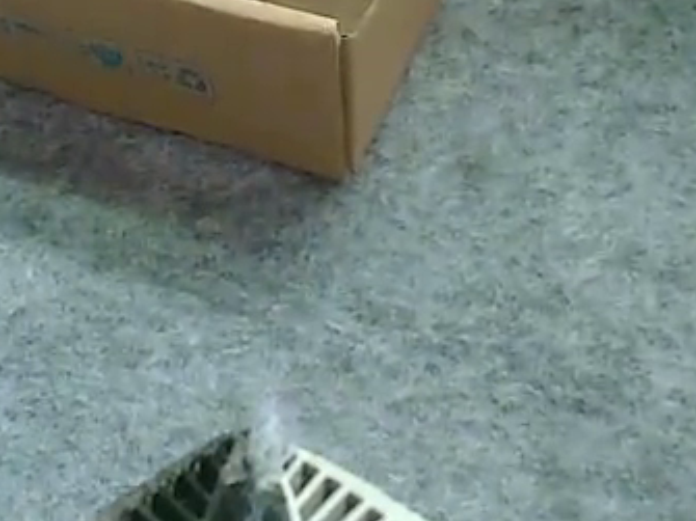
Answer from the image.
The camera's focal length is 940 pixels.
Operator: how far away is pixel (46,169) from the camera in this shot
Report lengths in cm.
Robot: 24.1 cm.
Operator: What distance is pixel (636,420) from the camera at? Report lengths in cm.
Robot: 20.4 cm.
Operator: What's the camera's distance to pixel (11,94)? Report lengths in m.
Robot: 0.254 m.
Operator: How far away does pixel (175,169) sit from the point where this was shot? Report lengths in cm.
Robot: 24.0 cm.
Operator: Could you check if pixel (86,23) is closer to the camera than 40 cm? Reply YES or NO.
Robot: YES.
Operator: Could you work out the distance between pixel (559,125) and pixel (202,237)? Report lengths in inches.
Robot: 3.8 in.
